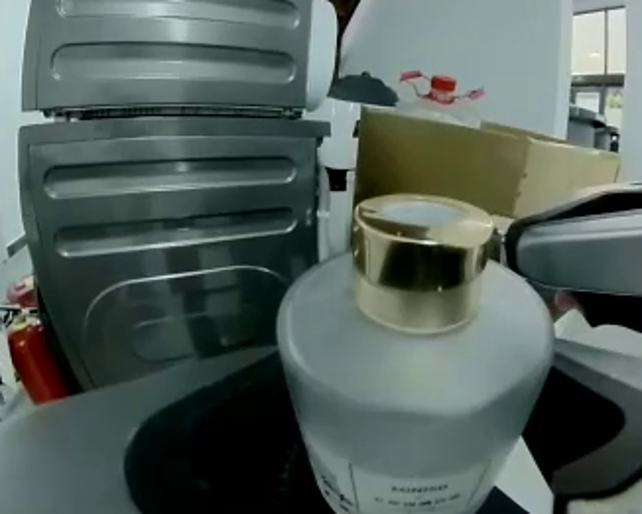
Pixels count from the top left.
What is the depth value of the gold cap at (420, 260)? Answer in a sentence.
Relative to the camera, the gold cap at (420, 260) sits at a depth of 5.1 centimetres.

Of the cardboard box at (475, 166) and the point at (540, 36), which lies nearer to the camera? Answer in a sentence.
Between the cardboard box at (475, 166) and the point at (540, 36), the lens is nearest to the cardboard box at (475, 166).

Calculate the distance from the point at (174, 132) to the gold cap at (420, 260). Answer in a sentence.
The actual distance between the point at (174, 132) and the gold cap at (420, 260) is close to 50.0 centimetres.

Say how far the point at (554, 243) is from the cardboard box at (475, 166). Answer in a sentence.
Measured point to point, the point at (554, 243) and the cardboard box at (475, 166) are 43.0 centimetres apart.

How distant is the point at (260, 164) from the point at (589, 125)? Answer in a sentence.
The actual distance between the point at (589, 125) and the point at (260, 164) is close to 142.9 centimetres.

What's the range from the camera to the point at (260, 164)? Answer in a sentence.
From the viewpoint of this photo, the point at (260, 164) is 50.9 centimetres away.

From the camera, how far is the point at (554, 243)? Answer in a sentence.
Seen from the camera, the point at (554, 243) lies at a depth of 9.4 centimetres.

